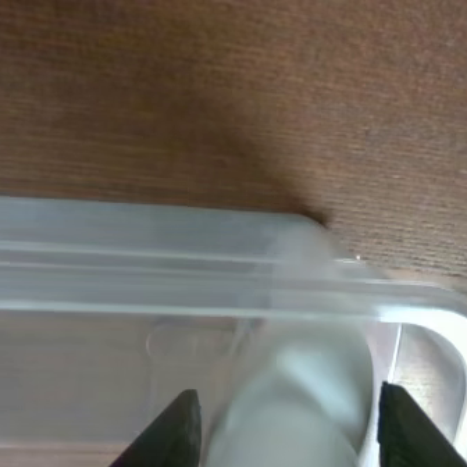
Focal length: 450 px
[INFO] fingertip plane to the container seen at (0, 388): 76 millimetres
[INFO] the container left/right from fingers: left 117 millimetres
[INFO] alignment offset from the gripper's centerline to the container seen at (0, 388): left 117 millimetres / down 63 millimetres
